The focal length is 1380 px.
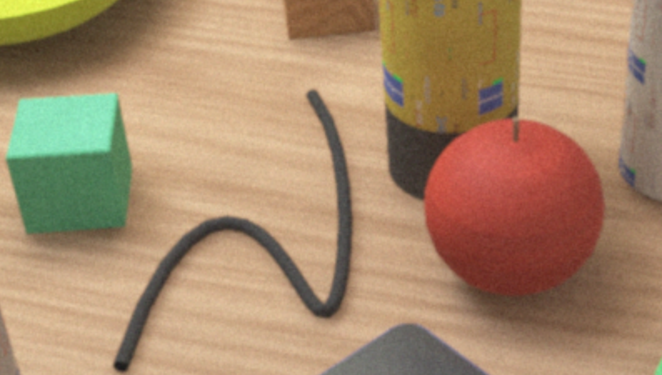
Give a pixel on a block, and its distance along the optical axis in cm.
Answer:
(70, 164), 59.4 cm

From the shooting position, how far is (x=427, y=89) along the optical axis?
1.897 ft

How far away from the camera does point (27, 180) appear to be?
23.57 inches

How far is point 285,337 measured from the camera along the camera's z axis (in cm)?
55.6

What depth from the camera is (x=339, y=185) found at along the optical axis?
24.43 inches

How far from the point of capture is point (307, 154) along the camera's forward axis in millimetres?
651
